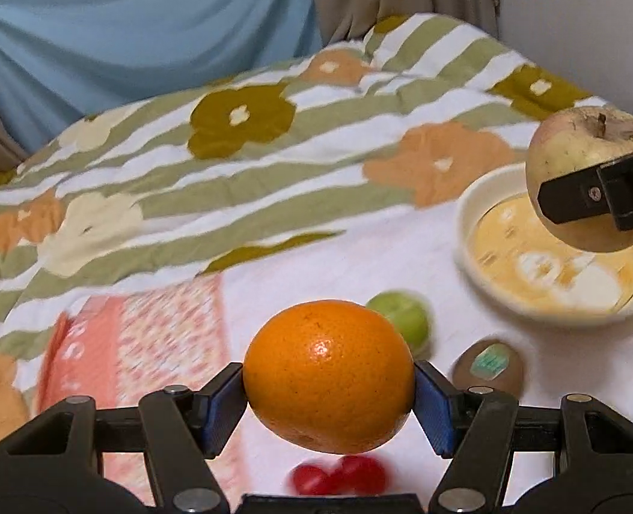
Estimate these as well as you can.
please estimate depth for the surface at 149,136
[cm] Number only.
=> 102.8
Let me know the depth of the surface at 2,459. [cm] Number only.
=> 6.1
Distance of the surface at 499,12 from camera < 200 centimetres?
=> Yes.
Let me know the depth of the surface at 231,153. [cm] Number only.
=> 91.8
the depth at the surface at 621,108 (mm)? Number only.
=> 973
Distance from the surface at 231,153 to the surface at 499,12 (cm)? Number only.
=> 110.2
